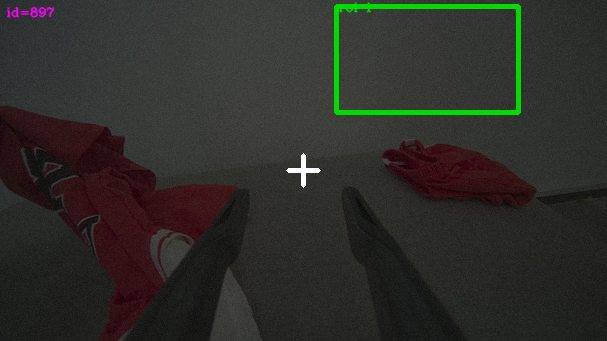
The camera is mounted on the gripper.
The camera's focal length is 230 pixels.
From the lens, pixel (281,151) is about sixty-seven centimetres away.
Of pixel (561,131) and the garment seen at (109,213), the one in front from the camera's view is the garment seen at (109,213).
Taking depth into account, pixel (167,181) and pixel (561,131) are one hundred eight centimetres apart.
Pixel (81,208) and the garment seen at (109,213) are three centimetres apart.
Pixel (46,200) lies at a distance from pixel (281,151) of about fifty centimetres.
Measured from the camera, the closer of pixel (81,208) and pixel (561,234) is pixel (81,208).
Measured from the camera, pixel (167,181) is forty-eight centimetres away.
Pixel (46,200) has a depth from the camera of twenty-two centimetres.
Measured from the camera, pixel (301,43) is fifty-five centimetres away.
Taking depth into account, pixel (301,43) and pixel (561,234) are fifty-eight centimetres apart.
